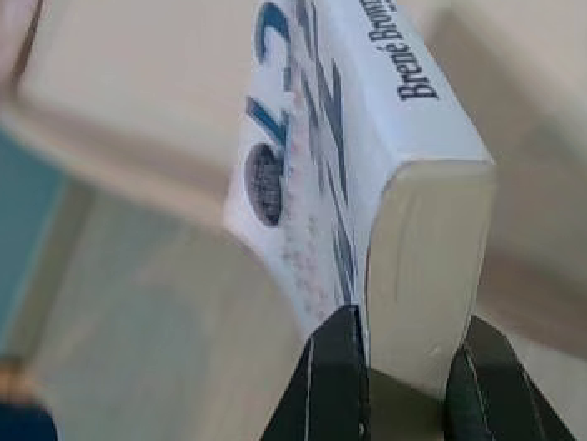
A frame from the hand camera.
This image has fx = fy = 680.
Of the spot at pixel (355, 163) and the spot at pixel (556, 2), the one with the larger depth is the spot at pixel (556, 2).
